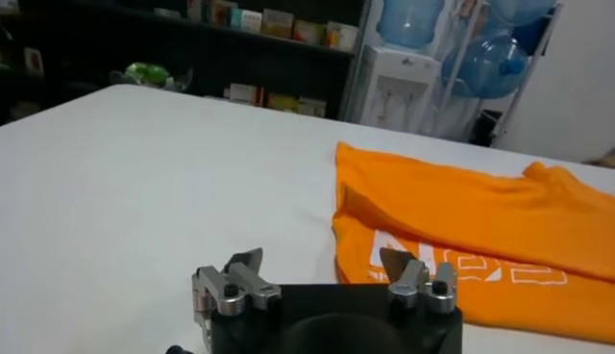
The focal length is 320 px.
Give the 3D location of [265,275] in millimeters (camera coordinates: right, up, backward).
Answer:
(-33, -72, -245)

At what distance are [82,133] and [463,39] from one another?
1495mm

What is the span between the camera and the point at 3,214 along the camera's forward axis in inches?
9.95

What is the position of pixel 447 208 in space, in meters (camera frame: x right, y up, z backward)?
(0.171, -0.032, -0.387)

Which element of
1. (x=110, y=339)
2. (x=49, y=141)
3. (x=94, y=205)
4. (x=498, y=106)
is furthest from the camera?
(x=498, y=106)

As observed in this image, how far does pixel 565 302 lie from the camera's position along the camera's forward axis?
0.879 ft

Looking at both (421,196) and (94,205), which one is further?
(421,196)

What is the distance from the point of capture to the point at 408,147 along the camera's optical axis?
0.565m

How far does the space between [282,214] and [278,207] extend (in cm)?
1.4

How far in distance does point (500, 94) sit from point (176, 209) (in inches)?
60.03

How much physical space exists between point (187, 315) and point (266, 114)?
1.405 ft

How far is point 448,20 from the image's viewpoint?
1.569 metres

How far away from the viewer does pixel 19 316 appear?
185mm

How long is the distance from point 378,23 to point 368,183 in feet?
4.233

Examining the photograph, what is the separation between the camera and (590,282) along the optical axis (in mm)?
302

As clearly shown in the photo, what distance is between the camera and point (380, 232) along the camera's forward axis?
0.319 m

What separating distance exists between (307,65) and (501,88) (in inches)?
36.38

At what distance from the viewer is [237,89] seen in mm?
1638

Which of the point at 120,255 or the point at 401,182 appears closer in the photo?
the point at 120,255

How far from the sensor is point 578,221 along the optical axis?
41.3 cm

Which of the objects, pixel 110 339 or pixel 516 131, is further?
pixel 516 131

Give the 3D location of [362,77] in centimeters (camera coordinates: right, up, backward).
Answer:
(26.2, 49.8, -150.9)

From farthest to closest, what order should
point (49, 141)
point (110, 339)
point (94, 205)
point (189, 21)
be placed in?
point (189, 21) → point (49, 141) → point (94, 205) → point (110, 339)
